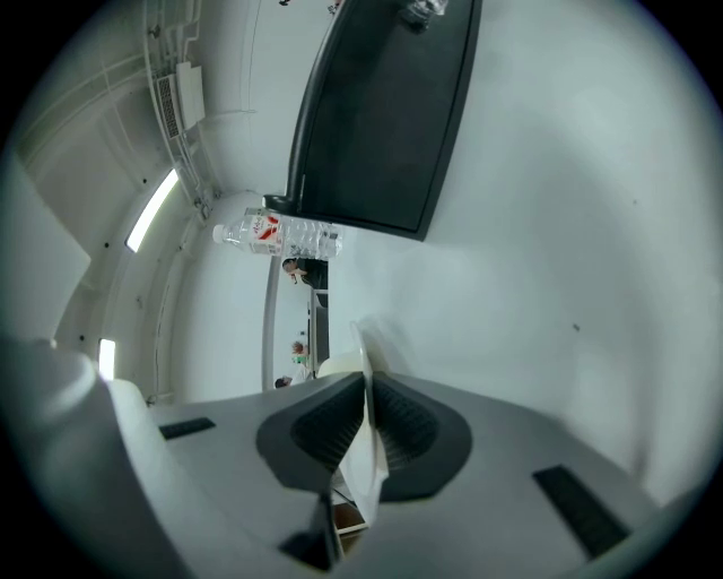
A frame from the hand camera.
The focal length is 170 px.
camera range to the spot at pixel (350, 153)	0.060 m
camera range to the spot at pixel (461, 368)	0.064 m
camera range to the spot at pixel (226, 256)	2.540 m
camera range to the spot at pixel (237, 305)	2.370 m
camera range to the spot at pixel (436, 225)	0.082 m
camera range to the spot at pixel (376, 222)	0.080 m
